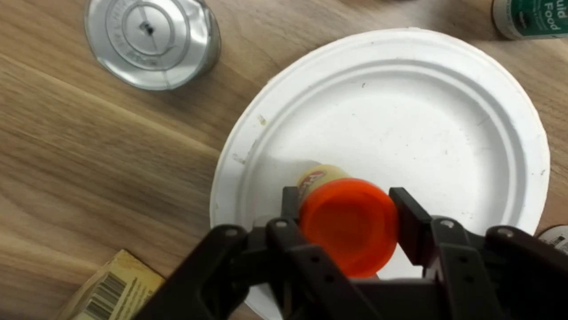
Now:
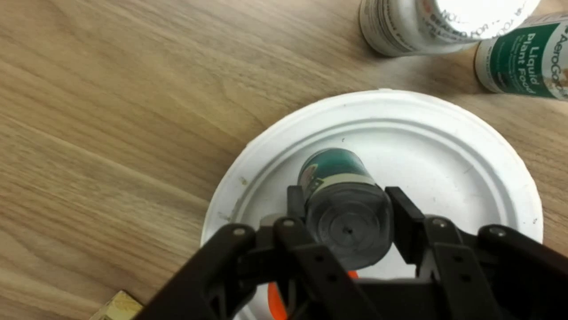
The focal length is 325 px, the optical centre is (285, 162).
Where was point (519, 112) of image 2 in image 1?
[530, 61]
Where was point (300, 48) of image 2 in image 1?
out of view
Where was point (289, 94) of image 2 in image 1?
[307, 33]
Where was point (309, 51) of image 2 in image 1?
out of view
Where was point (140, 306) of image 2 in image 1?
[143, 266]
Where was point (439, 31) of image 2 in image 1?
out of view
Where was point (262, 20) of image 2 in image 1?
out of view
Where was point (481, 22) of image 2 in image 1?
out of view
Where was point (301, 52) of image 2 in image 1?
out of view
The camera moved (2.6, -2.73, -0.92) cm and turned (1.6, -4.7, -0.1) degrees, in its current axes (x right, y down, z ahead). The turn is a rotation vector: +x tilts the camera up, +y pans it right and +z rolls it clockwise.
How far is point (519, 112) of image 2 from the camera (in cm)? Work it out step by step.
In image 1: (530, 61)
Lens distortion: small
With the camera's turn undone = (530, 61) rotated by (-1.6, 4.7, 0.1) degrees = (572, 65)
Disparity in x = 572 − 519 = 53 px
Pixels from centre = 572 − 285 = 287 px
Depth = (focal length × move right − pixels from centre × move ahead) / disparity = (325 × 2.6 − 287 × (-0.92)) / 53 = (845 − (-264.04)) / 53 = 1109.04 / 53 = 20.9 cm
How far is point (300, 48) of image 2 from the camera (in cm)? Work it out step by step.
In image 1: out of view, so can't triangulate
Estimated depth ≈ 19.1 cm
